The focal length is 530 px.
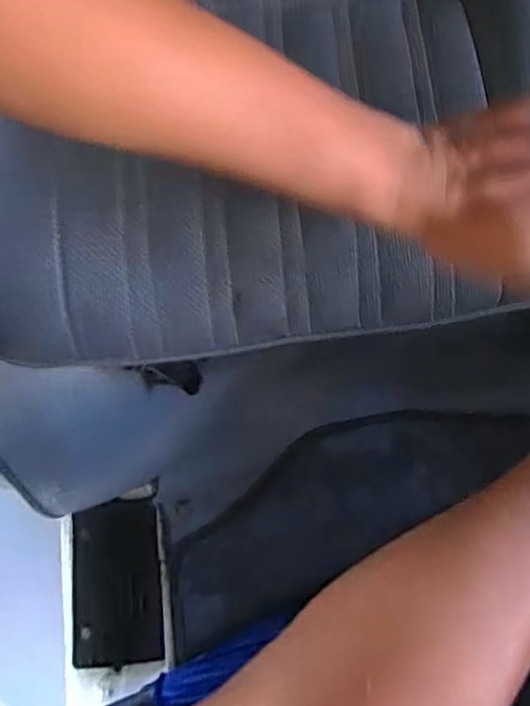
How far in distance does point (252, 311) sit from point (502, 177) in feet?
0.620

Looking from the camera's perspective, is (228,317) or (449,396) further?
(449,396)

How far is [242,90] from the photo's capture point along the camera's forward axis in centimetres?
21.0

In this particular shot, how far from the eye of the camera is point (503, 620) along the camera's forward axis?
0.295m

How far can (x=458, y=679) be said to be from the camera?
283 mm

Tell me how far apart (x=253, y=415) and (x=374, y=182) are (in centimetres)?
45.2

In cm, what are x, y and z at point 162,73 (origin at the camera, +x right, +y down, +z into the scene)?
(-4.3, -11.7, 19.8)

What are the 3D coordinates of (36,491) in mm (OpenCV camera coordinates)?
(-203, 104, 572)

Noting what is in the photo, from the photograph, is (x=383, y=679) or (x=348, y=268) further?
(x=348, y=268)

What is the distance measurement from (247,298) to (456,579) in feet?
0.626

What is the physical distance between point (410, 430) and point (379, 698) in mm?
448

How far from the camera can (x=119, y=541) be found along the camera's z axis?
32.36 inches

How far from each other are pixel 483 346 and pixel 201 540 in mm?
411

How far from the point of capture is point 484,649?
0.289 metres

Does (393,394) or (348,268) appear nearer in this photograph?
(348,268)

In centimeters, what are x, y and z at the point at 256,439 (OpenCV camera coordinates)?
(-0.4, 8.2, 70.1)

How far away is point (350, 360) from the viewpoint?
61.2 centimetres

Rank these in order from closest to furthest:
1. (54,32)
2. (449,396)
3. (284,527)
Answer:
(54,32) < (449,396) < (284,527)

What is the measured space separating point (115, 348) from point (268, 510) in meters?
0.427

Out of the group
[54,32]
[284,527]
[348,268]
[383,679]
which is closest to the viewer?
[54,32]

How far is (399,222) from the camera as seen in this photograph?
0.251m

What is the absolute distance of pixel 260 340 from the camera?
0.381 meters

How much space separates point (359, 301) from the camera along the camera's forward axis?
0.361 meters
